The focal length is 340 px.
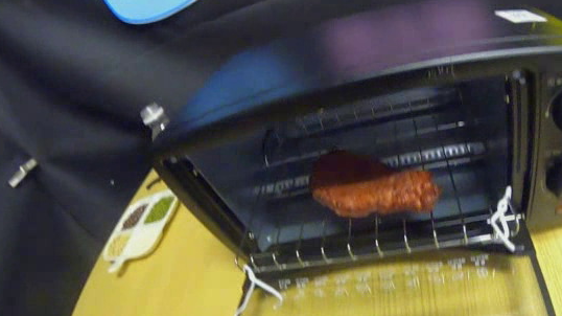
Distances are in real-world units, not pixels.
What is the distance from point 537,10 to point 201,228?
48.5cm

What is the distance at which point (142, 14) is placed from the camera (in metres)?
0.686

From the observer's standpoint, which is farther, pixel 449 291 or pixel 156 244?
pixel 156 244

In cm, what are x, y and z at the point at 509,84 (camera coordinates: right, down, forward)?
(12.7, -5.7, 16.5)

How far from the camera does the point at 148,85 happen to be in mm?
788

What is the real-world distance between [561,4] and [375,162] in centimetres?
71.0

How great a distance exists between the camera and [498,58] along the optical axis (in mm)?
152

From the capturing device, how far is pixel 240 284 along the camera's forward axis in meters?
0.343

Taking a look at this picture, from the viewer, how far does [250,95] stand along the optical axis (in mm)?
230

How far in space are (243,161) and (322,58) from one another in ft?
0.509

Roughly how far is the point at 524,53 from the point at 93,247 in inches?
42.14

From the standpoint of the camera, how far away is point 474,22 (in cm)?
20.5

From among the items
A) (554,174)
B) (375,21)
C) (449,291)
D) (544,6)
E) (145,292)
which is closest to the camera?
(554,174)

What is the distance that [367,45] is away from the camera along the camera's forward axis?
228 mm

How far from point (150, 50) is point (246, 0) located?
0.253 m

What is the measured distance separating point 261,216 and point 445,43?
25.2cm

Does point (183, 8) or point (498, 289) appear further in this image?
point (183, 8)

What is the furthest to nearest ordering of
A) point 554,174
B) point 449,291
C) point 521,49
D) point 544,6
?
point 544,6 → point 449,291 → point 554,174 → point 521,49

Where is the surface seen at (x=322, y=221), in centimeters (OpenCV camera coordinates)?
(3.9, 6.9, 32.1)

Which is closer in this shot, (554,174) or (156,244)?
(554,174)

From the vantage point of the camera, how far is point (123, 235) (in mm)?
547

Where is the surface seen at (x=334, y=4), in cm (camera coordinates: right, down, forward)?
(9.0, -36.7, 63.7)

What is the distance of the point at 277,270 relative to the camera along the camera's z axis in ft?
1.052
